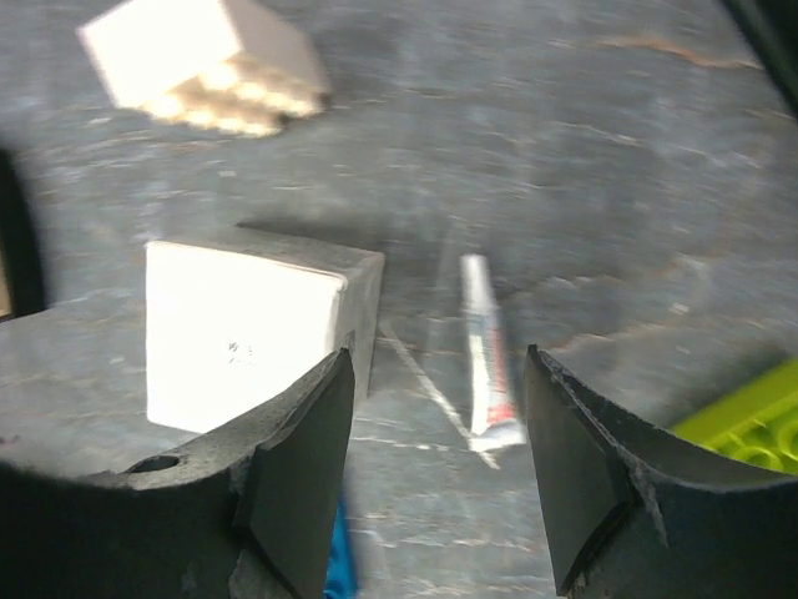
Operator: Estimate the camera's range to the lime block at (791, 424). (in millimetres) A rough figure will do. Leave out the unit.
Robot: 164
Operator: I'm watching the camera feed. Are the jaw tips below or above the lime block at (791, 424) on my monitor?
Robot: above
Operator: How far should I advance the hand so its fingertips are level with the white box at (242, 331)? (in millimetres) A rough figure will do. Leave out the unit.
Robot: 6
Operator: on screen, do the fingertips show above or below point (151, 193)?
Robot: below
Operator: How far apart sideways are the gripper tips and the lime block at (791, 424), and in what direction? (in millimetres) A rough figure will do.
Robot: right 108
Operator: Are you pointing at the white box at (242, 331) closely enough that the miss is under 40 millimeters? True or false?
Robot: false
